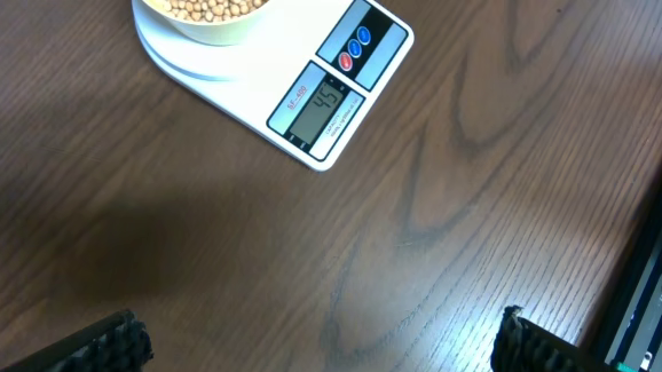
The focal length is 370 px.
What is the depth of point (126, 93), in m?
0.316
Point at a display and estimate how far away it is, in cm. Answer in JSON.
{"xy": [324, 102], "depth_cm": 30.3}
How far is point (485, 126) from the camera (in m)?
0.326
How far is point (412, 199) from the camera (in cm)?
31.2
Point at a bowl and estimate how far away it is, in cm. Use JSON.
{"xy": [222, 33], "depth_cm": 25.3}
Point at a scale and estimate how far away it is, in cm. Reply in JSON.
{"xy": [296, 81], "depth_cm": 30.1}
